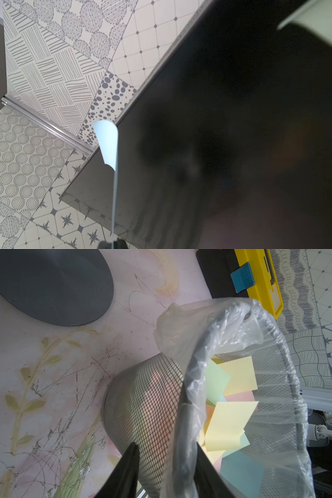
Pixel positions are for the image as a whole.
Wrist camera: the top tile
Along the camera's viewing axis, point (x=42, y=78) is 644 millimetres out.
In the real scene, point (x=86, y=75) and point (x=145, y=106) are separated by 521 millimetres, point to point.
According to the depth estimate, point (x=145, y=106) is 147 millimetres from the camera.
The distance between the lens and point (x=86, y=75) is 601 millimetres.
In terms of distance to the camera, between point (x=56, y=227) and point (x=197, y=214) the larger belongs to point (x=56, y=227).
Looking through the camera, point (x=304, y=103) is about 118 millimetres away.
